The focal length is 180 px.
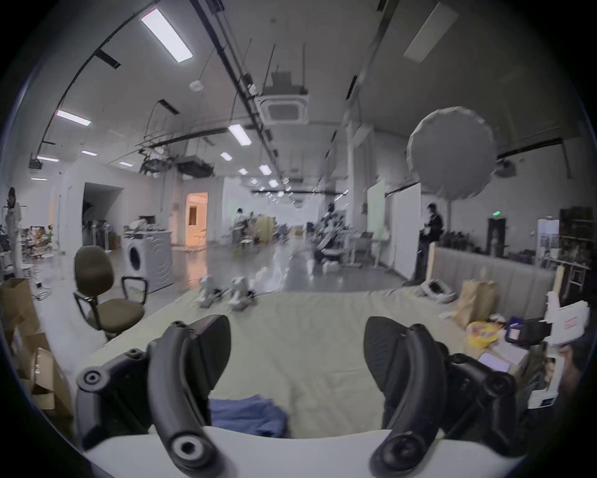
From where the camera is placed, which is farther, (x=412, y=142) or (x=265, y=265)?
(x=265, y=265)

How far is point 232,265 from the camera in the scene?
4.04 metres

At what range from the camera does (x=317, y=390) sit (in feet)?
1.31

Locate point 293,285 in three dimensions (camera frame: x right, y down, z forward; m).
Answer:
(-0.084, 0.746, 2.828)

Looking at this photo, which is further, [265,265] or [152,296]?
[265,265]

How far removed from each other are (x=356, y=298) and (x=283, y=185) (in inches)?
284.15

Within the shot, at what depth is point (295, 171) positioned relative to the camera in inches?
307.08

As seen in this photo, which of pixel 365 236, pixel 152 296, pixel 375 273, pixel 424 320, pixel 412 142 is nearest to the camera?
pixel 424 320

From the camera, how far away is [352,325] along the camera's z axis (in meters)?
0.79

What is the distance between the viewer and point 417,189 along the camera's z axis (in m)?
2.54

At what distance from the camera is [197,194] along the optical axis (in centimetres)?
661.1

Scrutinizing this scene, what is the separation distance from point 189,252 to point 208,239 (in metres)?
1.64

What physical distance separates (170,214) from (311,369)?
7.81m

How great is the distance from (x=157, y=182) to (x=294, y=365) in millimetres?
8387

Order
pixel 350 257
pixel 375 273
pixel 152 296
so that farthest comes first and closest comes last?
pixel 350 257, pixel 375 273, pixel 152 296

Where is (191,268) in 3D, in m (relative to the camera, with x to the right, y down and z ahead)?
(-2.347, 0.633, 3.402)

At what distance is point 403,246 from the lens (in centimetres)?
318.9

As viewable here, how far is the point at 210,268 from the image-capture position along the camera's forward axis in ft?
11.97

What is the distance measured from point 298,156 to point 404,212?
19.938ft

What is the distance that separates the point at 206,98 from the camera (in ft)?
13.18

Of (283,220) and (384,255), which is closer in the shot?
(384,255)

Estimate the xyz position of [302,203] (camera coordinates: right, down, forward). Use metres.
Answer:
(0.180, -1.599, 7.555)

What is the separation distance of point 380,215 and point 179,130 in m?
8.11
